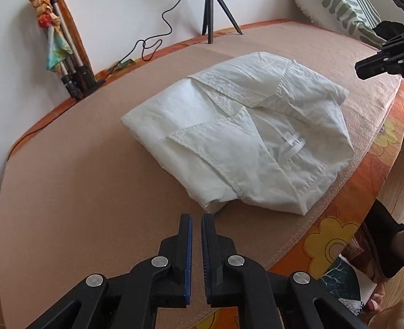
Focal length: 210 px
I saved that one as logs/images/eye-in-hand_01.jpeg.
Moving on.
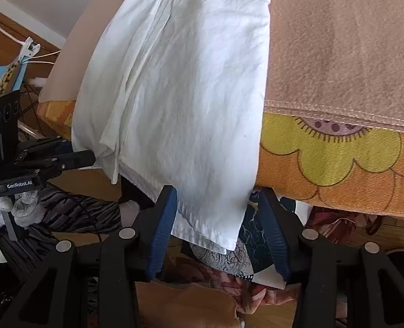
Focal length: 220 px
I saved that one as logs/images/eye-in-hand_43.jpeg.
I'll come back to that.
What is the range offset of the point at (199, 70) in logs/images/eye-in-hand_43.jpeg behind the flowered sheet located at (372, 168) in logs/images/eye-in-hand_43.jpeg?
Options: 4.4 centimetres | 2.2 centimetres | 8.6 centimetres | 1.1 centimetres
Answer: 4.4 centimetres
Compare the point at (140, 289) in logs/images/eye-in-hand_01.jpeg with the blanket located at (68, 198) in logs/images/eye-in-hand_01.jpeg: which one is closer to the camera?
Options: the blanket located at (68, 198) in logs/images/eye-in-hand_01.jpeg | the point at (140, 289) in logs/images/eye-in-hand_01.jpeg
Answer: the point at (140, 289) in logs/images/eye-in-hand_01.jpeg
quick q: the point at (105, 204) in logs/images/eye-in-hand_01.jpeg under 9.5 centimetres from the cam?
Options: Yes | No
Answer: No
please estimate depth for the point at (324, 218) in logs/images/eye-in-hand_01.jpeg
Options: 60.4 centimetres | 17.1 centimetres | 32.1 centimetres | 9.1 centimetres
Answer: 17.1 centimetres
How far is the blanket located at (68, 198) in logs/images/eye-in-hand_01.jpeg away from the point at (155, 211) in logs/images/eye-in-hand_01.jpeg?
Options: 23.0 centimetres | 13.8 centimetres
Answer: 13.8 centimetres
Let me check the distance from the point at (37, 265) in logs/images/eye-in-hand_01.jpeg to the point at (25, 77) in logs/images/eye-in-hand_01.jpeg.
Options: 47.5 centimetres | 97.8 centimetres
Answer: 47.5 centimetres
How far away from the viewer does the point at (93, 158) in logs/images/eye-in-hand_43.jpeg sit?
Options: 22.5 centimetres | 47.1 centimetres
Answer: 22.5 centimetres
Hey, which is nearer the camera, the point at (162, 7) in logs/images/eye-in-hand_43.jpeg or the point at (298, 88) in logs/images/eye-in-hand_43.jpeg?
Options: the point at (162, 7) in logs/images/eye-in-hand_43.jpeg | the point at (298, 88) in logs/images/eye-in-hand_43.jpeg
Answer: the point at (298, 88) in logs/images/eye-in-hand_43.jpeg
